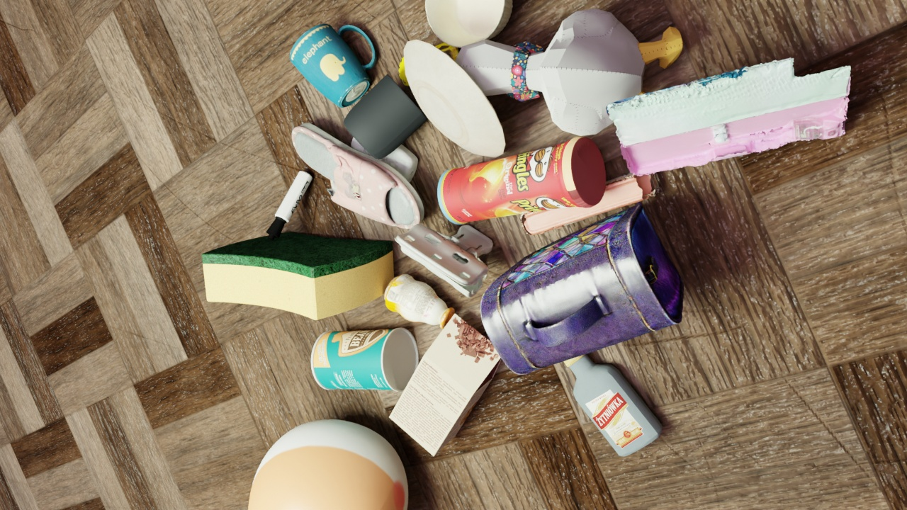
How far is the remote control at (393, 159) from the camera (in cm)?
100.0
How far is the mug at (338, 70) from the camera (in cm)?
97.8
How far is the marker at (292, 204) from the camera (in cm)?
107.1
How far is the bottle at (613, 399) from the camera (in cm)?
89.6
